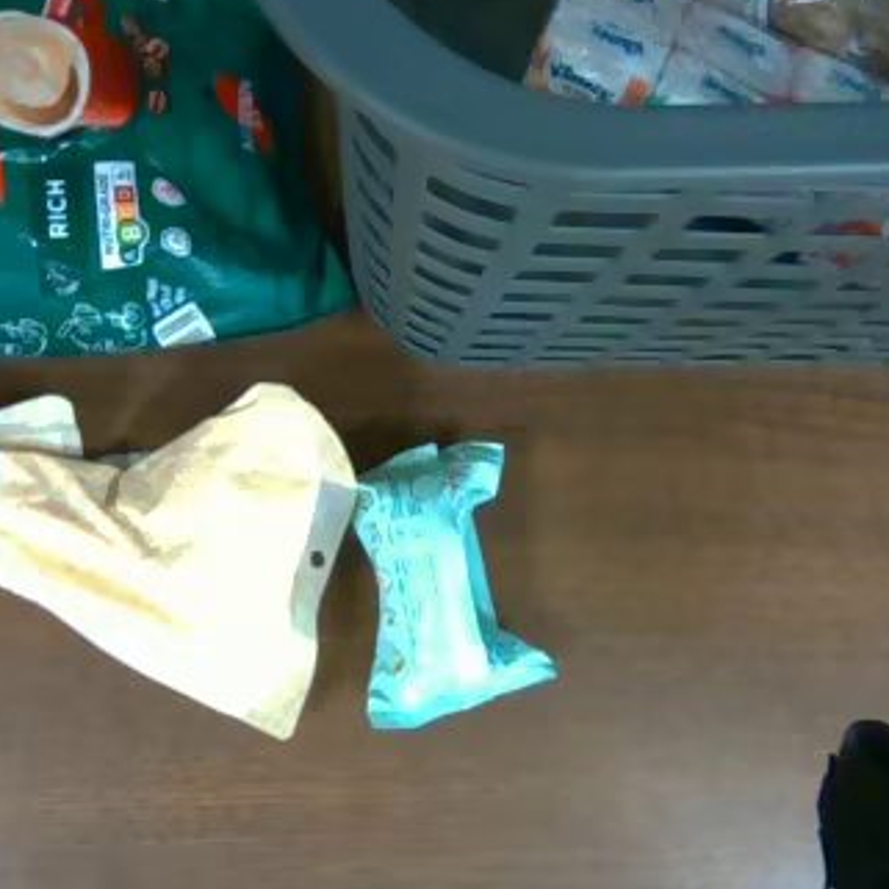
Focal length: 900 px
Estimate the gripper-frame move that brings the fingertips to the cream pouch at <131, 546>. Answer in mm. 112 mm left / 129 mm down / 255 mm forward
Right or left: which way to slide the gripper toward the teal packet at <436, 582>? Right
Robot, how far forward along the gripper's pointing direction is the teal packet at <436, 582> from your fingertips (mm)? About 245 mm
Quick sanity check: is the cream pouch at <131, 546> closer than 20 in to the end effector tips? Yes
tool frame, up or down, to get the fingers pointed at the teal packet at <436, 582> Down
